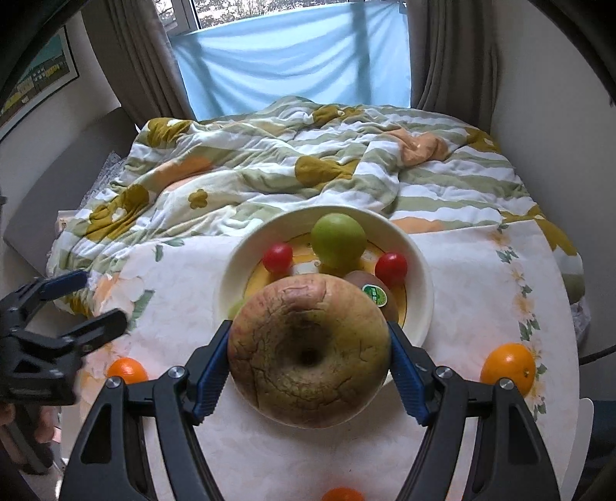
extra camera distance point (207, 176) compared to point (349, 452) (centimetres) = 50.7
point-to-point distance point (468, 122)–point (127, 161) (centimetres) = 171.8
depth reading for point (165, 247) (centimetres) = 31.3
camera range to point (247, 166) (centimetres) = 71.3
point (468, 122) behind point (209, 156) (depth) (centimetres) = 17.4
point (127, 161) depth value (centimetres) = 75.4
